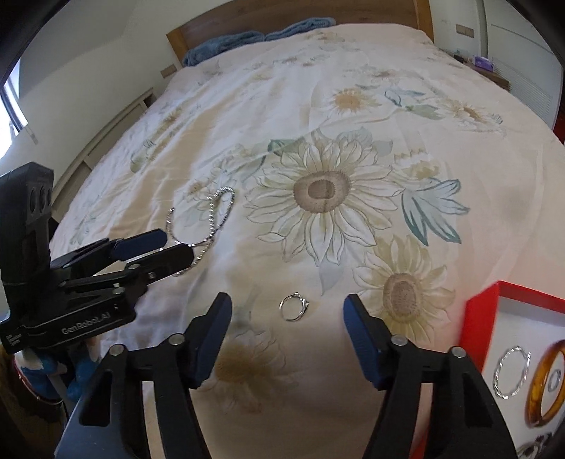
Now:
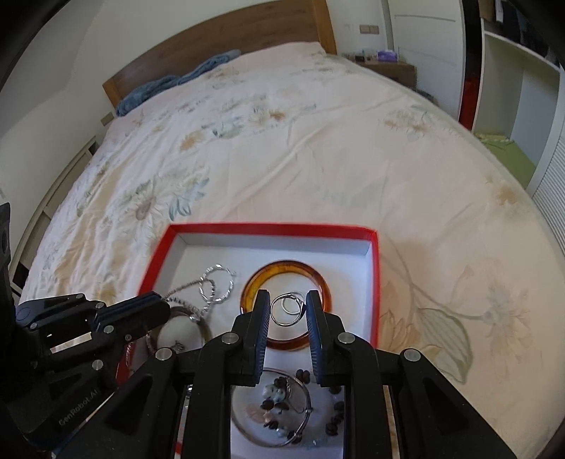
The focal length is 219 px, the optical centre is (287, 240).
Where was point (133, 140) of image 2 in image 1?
[216, 87]
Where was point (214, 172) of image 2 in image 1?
[455, 170]
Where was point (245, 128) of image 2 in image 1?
[441, 112]
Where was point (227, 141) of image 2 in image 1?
[434, 122]
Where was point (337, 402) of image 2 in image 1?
out of view
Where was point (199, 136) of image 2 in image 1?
[364, 97]
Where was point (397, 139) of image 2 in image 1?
out of view
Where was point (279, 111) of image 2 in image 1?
[469, 107]
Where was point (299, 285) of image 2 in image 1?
out of view
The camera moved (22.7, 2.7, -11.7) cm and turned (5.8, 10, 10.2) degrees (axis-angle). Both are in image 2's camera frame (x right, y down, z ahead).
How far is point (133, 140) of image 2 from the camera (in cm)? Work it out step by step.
In image 1: (216, 87)
Lens distortion: too large to triangulate
Depth ≈ 65.4 cm
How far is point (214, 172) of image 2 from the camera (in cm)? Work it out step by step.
In image 1: (455, 170)
Lens distortion: too large to triangulate
Depth ≈ 30.2 cm
